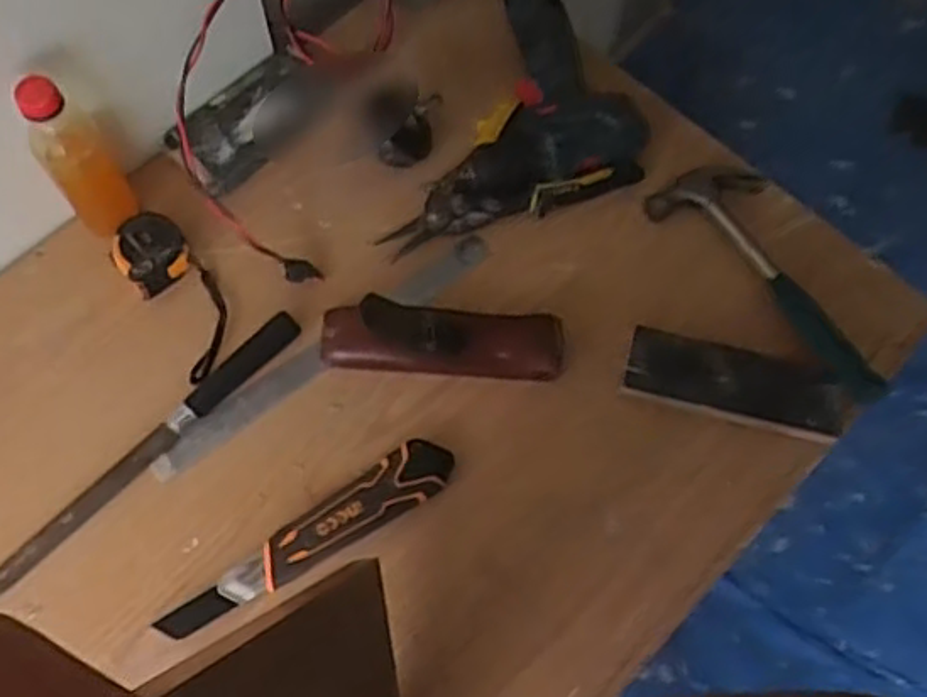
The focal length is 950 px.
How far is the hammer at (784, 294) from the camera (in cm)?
80.4
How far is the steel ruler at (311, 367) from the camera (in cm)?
78.8
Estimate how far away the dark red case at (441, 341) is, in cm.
76.3
